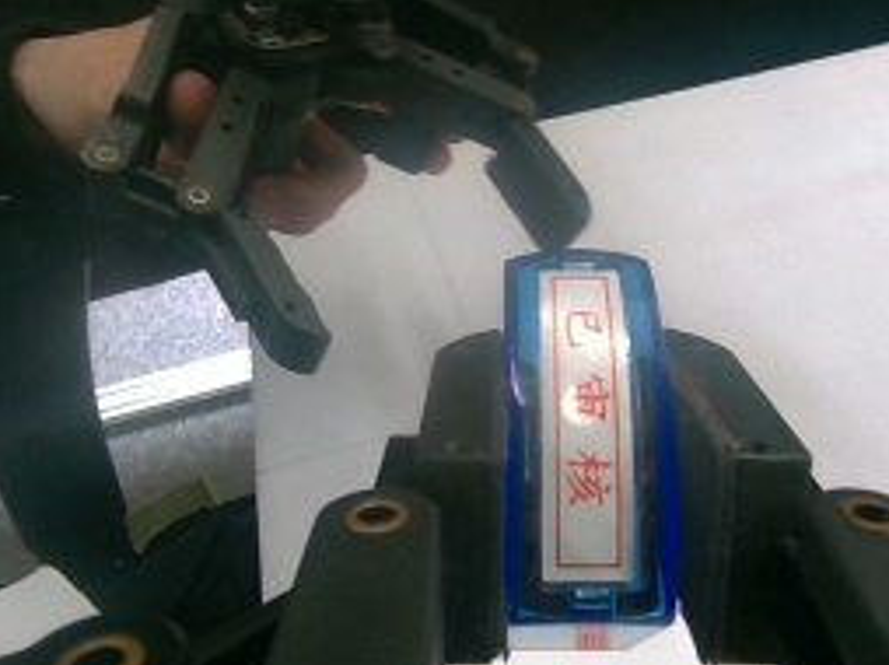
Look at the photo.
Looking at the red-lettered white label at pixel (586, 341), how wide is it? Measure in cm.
Looks like 1.0 centimeters.
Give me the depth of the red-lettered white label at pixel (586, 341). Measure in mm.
91 millimeters, roughly.
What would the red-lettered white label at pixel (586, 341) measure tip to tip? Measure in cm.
3.7 centimeters end to end.
